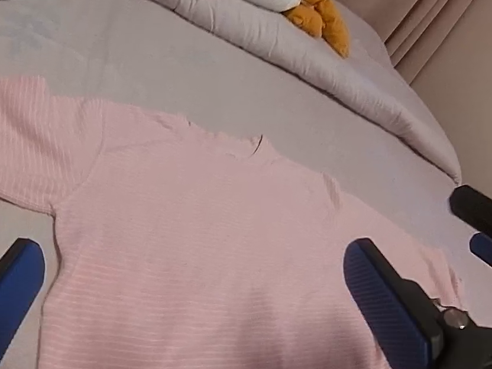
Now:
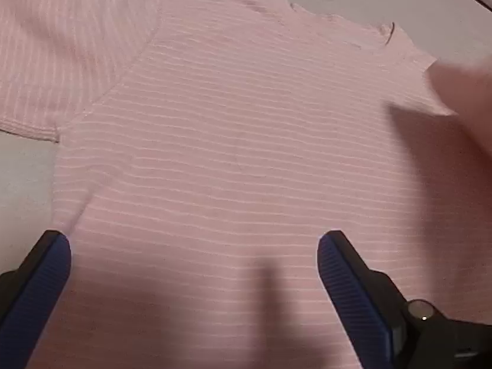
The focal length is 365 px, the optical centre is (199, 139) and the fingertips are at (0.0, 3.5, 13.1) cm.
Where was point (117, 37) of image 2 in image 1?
[80, 143]
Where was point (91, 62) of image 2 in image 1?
[66, 162]
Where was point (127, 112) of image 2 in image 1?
[94, 201]
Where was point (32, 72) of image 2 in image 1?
[26, 163]
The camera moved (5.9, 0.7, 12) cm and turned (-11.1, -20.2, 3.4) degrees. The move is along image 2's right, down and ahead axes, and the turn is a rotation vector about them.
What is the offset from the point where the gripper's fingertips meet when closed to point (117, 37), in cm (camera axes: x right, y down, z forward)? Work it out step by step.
Same point in image 1: (80, 143)
Lens distortion: small
Without the rotation = (80, 143) rotated by (11.1, 20.2, -3.4) degrees = (211, 76)
Disparity in x = 211 - 117 = 94 px
Pixels from centre = 211 - 199 = 12 px
Depth = (focal length · move right - pixels from centre · move ahead) / disparity = (365 · 5.9 - 12 · 12) / 94 = (2153.5 - 144) / 94 = 2009.5 / 94 = 21.4 cm
Right of the camera ≈ -5.0 cm
Down from the camera ≈ -6.3 cm
Offset = (right, down, depth) - fingertips = (-5.0, -6.3, 21.4) - (0.0, 3.5, 13.1) = (-5.0, -9.8, 8.3) cm
Would closing now pinch that exact spot? no
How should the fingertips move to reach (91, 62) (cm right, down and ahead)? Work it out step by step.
Same point in image 1: (66, 162)
Lens distortion: small
Without the rotation = (66, 162) rotated by (11.1, 20.2, -3.4) degrees = (200, 95)
Disparity in x = 200 - 91 = 109 px
Pixels from centre = 200 - 199 = 1 px
Depth = (focal length · move right - pixels from centre · move ahead) / disparity = (365 · 5.9 - 1 · 12) / 109 = (2153.5 - 12) / 109 = 2141.5 / 109 = 19.6 cm
Right of the camera ≈ -6.1 cm
Down from the camera ≈ -4.3 cm
Offset = (right, down, depth) - fingertips = (-6.1, -4.3, 19.6) - (0.0, 3.5, 13.1) = (-6.1, -7.8, 6.5) cm
Would closing now pinch that exact spot? no
